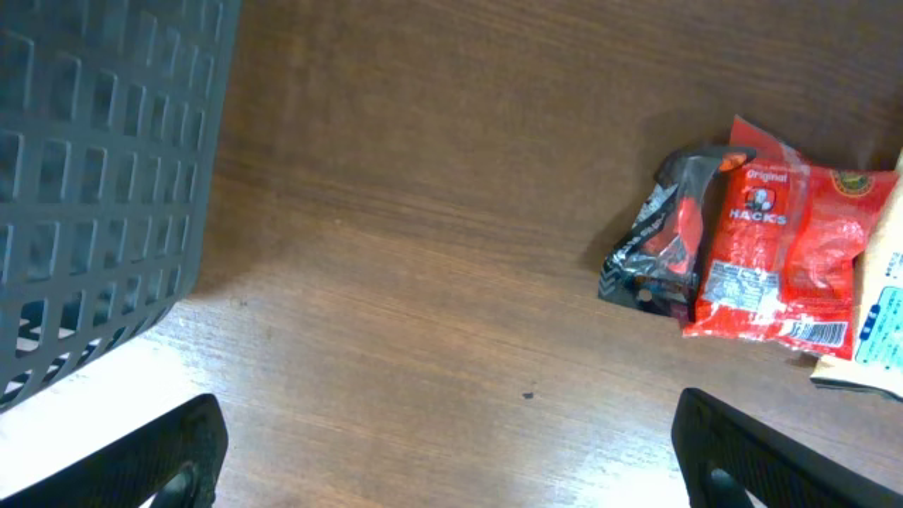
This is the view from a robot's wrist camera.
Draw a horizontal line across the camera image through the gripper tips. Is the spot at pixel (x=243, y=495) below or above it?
below
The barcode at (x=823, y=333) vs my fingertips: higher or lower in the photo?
higher
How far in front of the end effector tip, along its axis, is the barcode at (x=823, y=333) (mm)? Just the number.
195
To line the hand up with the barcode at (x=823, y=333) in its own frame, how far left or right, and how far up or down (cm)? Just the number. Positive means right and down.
(+26, +12)
